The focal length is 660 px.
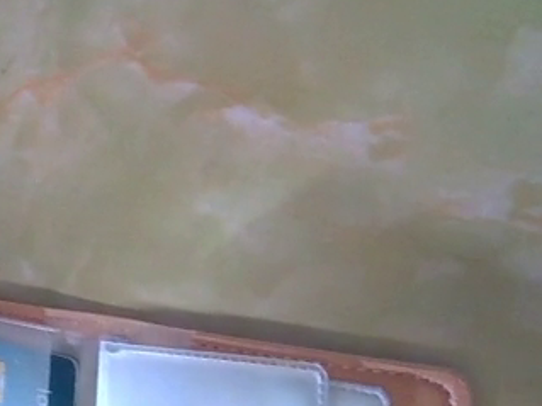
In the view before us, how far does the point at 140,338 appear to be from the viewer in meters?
0.158

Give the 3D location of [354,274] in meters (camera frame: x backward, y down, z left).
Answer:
(-0.143, 0.015, -0.017)

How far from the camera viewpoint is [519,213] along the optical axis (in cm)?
13.3

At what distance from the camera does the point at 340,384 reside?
142 mm

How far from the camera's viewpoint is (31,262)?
172 millimetres

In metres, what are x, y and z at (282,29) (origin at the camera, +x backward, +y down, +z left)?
(-0.151, -0.039, -0.002)

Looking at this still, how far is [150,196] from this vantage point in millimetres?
161

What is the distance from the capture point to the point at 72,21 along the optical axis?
0.172m

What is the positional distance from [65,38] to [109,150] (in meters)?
0.034

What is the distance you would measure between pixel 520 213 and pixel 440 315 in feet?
0.081

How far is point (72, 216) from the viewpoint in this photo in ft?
0.553

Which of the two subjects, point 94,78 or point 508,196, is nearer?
point 508,196

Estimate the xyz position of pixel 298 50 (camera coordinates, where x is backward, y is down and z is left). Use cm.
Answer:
(-15.0, -3.4, -0.6)

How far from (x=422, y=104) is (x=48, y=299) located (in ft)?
0.344

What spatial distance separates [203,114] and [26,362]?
8.1cm

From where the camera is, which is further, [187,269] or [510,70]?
[187,269]

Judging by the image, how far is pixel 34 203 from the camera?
0.173 m

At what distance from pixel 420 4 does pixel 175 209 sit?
0.070m

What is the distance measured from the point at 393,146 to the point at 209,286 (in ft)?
0.169

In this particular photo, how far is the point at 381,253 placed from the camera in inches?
5.57

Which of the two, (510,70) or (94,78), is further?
(94,78)
